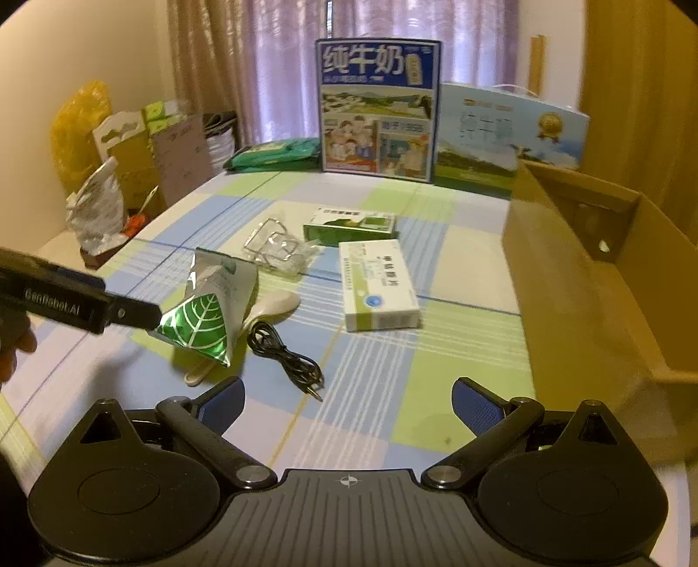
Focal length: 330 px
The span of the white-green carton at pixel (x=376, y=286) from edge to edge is 7.0 centimetres.
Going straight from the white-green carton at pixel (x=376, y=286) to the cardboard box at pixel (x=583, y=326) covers 20.0 centimetres.
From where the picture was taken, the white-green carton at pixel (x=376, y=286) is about 32.9 centimetres away.
